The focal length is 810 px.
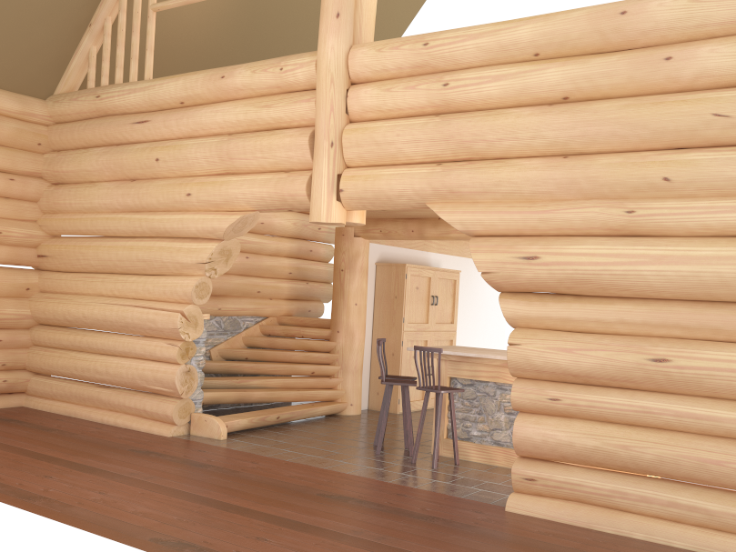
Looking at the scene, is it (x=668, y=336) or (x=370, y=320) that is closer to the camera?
(x=668, y=336)

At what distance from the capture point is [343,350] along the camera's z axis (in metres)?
12.5

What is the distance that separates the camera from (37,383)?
449 inches

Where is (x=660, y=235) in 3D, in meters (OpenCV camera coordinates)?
(2.42, -0.34, 6.72)

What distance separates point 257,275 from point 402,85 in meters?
5.38

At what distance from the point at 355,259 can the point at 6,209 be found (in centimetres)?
503

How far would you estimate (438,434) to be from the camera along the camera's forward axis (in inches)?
348

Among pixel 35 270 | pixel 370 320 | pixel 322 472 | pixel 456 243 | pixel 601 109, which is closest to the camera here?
pixel 601 109

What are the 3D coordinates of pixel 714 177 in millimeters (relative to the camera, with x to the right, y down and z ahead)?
(2720, -769, 6370)

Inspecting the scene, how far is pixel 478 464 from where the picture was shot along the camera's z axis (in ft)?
30.0

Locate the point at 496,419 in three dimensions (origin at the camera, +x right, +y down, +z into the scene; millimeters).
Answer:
(1468, 1646, 9184)

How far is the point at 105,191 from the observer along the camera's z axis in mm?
10710

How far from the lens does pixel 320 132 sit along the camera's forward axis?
8564 mm

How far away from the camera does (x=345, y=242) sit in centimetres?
1251

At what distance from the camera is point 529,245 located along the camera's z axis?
23.7 ft

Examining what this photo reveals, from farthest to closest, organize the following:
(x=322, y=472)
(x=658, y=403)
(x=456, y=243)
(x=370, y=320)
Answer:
(x=456, y=243), (x=370, y=320), (x=322, y=472), (x=658, y=403)

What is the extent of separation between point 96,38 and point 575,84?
715 cm

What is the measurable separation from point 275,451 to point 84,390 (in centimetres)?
321

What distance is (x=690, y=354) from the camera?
639 centimetres

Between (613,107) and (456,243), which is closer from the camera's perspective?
(613,107)

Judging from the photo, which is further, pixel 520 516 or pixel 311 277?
pixel 311 277

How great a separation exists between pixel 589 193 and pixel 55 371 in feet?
25.5

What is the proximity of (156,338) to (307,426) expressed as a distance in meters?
2.43
